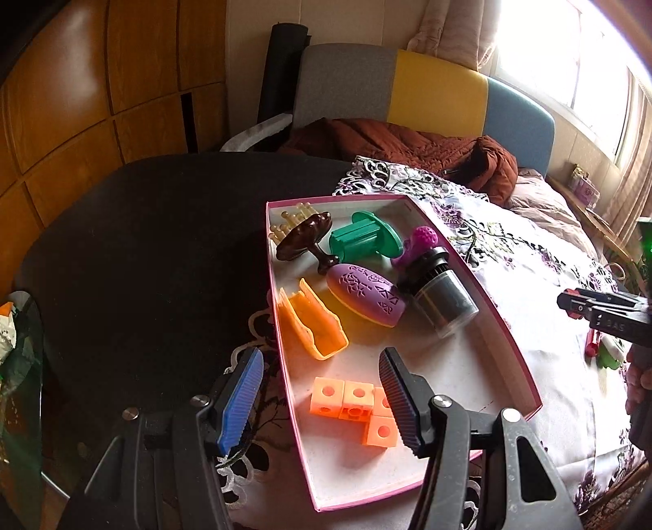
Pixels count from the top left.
Operator: Pixel (142, 340) — depth (cm)? Return JSON.
Robot: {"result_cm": 18.6}
Operator: Quick one: depth of pixel (466, 255) (cm)? Return JSON.
Robot: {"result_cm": 29.0}
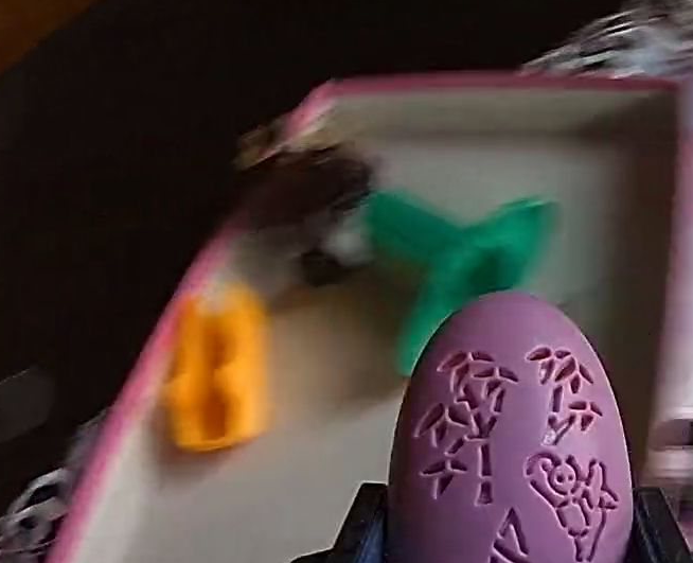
Operator: Pixel (108, 435) — depth (cm)? Return JSON.
Robot: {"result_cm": 23.3}
Operator: Quick one: depth of pixel (78, 18) (cm)? Return JSON.
Robot: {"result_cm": 74.9}
